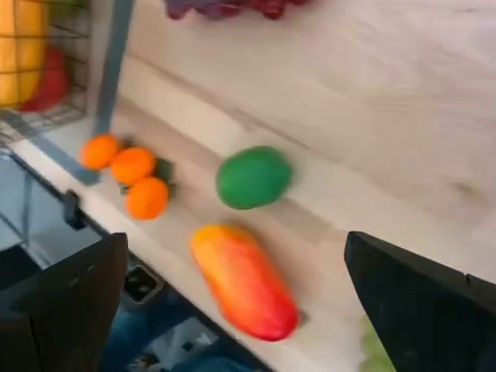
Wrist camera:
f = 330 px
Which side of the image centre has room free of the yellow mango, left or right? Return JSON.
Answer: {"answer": "right"}
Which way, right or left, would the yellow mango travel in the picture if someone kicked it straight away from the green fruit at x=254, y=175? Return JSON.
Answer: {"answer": "left"}
